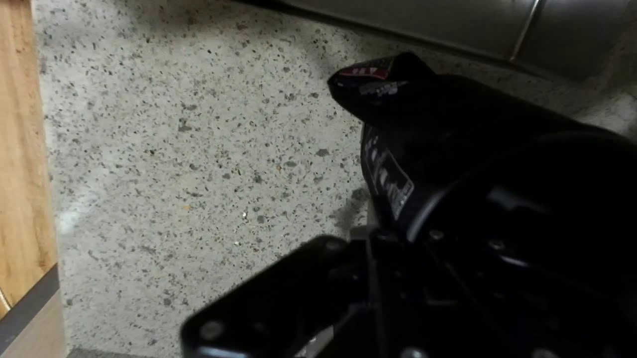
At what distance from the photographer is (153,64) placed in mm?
307

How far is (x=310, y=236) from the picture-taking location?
387mm

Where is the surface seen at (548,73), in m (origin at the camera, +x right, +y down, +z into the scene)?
(0.201, -0.094, 0.324)

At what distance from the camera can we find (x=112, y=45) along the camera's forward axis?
30.0 cm

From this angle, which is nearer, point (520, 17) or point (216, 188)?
point (520, 17)

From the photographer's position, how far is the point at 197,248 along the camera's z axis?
39.1 cm

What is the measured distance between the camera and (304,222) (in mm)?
379

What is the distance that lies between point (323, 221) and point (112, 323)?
0.29 meters

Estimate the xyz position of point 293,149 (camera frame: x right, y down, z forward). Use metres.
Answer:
(-0.026, -0.029, 0.344)

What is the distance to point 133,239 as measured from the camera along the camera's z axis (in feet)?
1.26

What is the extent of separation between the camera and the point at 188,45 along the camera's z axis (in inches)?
11.87

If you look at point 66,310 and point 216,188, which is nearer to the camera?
point 216,188

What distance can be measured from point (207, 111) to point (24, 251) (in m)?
1.71

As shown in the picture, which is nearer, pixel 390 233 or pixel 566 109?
pixel 390 233

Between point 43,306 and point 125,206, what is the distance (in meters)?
0.30

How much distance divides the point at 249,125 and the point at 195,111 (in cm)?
4.9

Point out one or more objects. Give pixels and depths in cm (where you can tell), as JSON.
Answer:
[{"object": "sink", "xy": [448, 24], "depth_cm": 30.4}, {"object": "cup", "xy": [448, 104]}, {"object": "countertop", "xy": [189, 149], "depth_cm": 34.2}]

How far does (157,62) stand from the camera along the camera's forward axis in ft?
1.01
